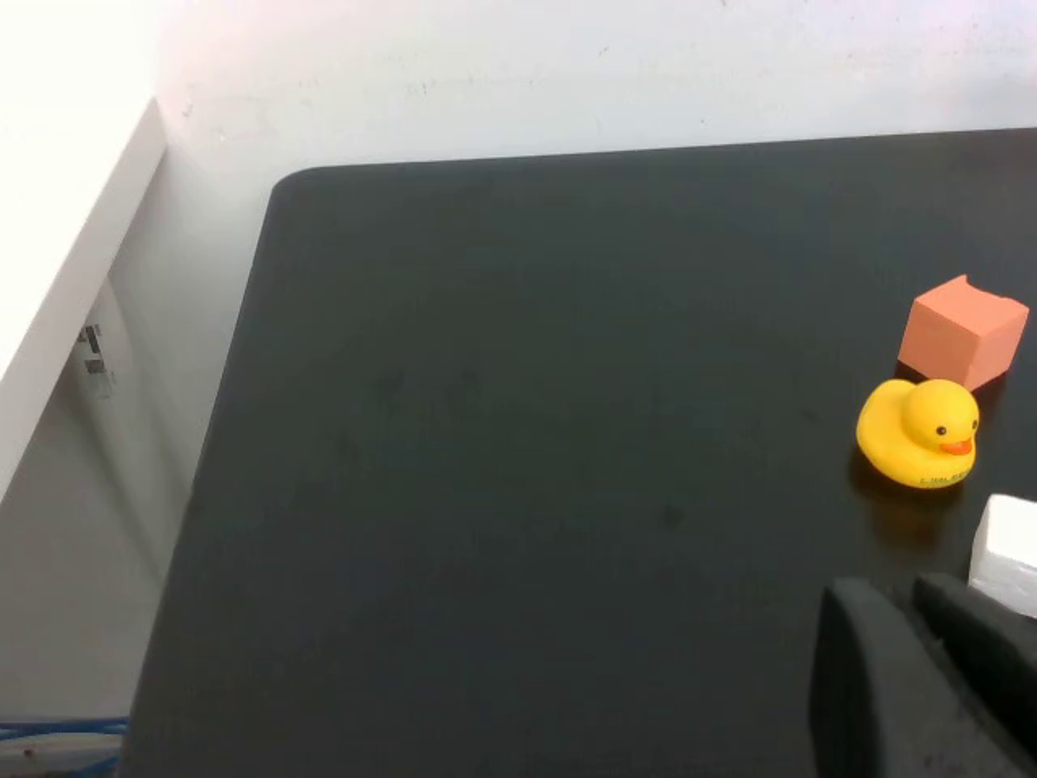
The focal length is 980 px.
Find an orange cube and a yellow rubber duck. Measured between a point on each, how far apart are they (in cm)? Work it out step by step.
Orange cube: pixel (963, 333), depth ≈ 46.1 cm
Yellow rubber duck: pixel (916, 428), depth ≈ 41.7 cm
Offset in the image plane ≈ 5.8 cm
Depth offset = 46.1 - 41.7 = 4.4 cm
Total distance = sqrt(offset in the image plane^2 + depth offset^2) = sqrt(5.8^2 + 4.4^2) = 7.3 cm
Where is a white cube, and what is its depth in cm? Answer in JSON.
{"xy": [1002, 571], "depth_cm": 36.7}
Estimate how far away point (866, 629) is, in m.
0.099
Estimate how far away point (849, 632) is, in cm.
10.3
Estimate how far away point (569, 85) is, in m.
0.670
